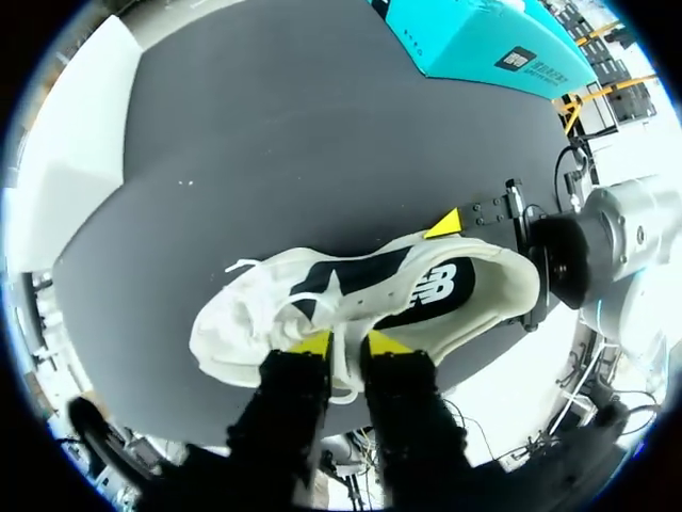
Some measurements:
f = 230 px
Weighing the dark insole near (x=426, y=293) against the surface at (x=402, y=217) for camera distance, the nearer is the dark insole near (x=426, y=293).
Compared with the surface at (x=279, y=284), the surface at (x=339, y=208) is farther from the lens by 1.3 in.
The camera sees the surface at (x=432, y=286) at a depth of 7.1 in.
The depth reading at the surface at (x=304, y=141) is 7.8 in.
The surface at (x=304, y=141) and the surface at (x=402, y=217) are 4.8 in apart.
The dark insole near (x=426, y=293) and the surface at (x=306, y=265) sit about 4.1 in from each other.
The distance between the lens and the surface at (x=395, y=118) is 8.2 in.
